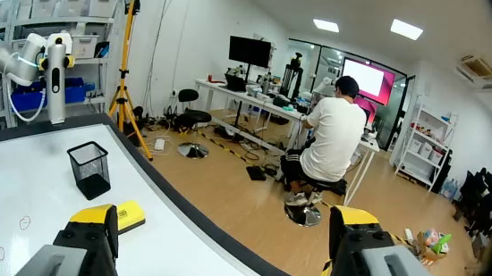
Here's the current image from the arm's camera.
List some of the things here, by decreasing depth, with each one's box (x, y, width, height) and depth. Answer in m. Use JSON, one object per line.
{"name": "black monitor", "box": [229, 36, 42, 32], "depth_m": 2.430}
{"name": "black stool", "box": [176, 89, 35, 69], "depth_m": 2.028}
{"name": "white storage bin", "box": [72, 36, 26, 23], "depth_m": 1.269}
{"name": "black mesh pen holder", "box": [67, 141, 44, 59], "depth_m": 0.298}
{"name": "yellow sponge", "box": [117, 201, 29, 33], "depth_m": 0.291}

